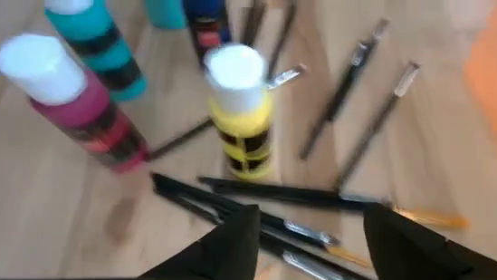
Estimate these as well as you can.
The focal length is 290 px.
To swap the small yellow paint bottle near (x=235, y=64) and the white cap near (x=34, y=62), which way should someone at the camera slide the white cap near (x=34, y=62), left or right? right
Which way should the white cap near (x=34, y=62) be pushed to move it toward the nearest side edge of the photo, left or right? left
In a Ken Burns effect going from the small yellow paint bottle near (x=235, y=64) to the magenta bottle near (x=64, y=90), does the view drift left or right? left
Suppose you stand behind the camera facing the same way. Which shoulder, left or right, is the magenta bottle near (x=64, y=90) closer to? left
